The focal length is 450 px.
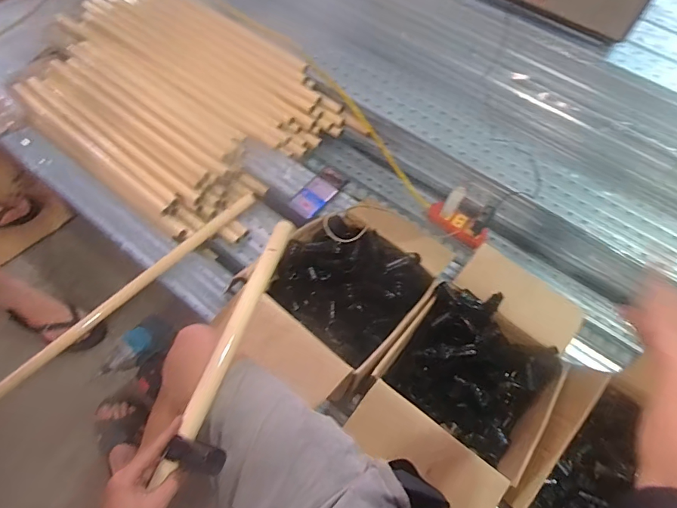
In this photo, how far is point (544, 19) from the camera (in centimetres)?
93.0

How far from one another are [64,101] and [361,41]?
855 millimetres

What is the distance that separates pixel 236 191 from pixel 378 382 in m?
0.615

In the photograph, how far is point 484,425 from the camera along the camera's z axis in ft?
2.818

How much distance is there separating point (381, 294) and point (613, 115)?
25.13 inches

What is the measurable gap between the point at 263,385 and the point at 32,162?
3.119ft

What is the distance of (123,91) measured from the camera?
1.346 m

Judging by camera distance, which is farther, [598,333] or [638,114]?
[598,333]

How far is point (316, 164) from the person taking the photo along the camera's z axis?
128.9cm

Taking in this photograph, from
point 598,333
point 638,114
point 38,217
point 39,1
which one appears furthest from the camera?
point 39,1

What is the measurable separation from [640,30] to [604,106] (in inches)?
6.77

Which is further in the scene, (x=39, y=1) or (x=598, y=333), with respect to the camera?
(x=39, y=1)

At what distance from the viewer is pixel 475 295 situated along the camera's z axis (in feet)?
3.089

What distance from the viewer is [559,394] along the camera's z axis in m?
0.844

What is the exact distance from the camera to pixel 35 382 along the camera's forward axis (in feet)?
3.155

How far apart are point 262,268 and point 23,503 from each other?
0.762m

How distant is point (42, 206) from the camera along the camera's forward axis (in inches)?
47.80

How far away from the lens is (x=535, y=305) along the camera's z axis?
2.952 feet

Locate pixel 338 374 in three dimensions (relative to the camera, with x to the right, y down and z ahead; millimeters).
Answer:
(1, 210, 776)

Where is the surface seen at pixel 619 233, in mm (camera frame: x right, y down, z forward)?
(640, -45, 1000)

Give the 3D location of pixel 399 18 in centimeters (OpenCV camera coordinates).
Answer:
(16.3, -62.7, 118.4)

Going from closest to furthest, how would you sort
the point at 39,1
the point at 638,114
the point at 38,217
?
the point at 638,114, the point at 38,217, the point at 39,1

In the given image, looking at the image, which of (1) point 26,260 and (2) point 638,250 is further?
(1) point 26,260
